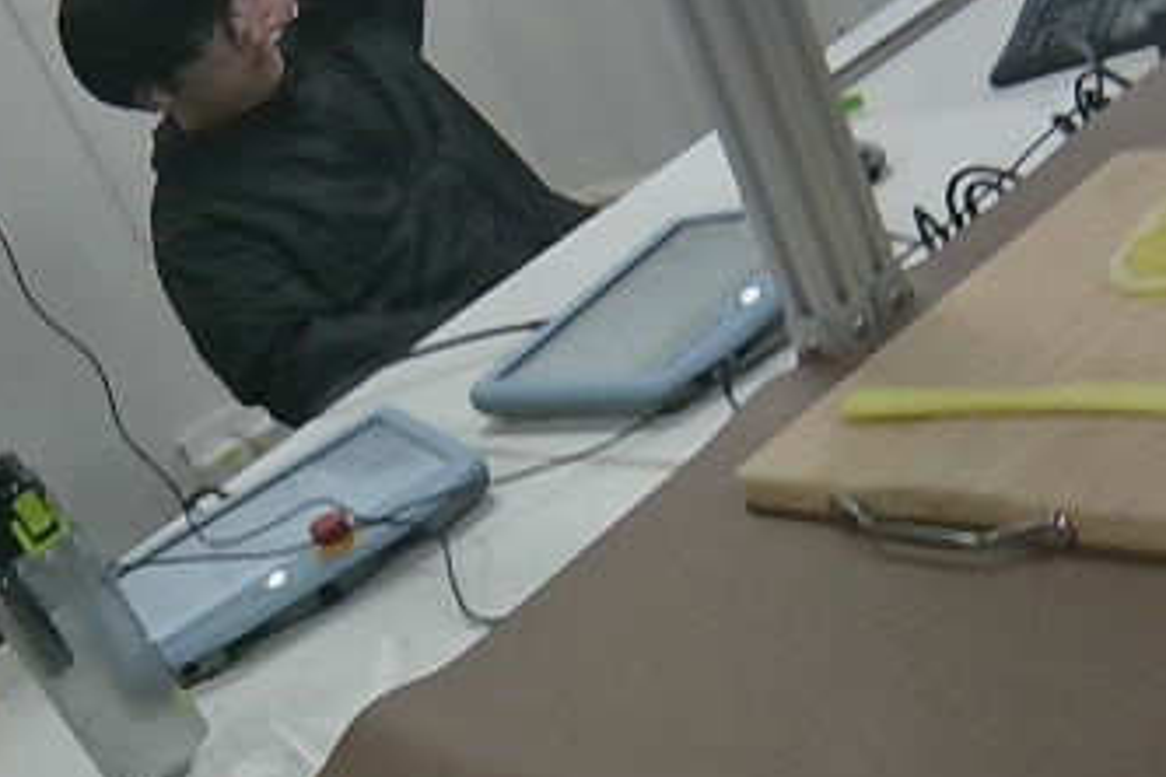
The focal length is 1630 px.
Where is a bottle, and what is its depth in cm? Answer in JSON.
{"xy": [50, 589], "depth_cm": 88.6}
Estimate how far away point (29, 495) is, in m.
0.88
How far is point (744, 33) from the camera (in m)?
0.77
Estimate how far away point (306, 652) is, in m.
1.08
